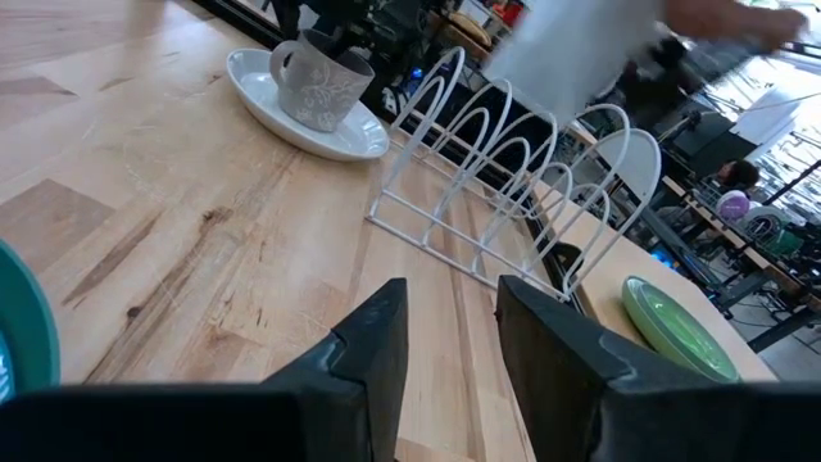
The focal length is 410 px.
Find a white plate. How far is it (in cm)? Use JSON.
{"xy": [258, 85], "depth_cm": 54.5}
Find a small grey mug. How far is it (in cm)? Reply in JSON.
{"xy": [323, 84], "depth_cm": 48.6}
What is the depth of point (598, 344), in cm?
6.6
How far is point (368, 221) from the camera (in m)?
0.46
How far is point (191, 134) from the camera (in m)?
0.39
